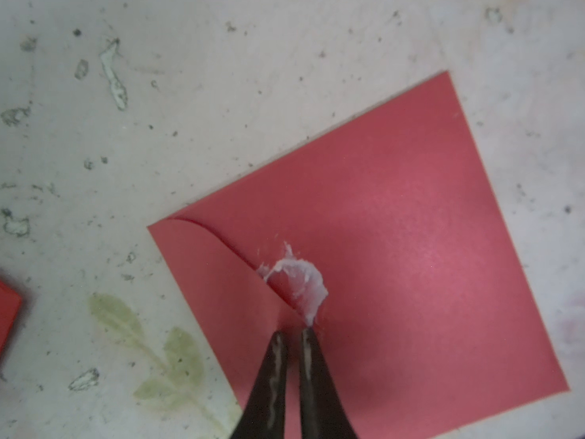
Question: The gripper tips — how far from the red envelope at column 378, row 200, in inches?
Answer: 2.2 inches

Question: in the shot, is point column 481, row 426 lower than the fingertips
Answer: yes

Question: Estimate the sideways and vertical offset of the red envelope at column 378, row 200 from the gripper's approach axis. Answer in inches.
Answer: right: 1.1 inches and up: 1.8 inches

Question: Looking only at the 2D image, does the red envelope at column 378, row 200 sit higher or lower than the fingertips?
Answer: higher

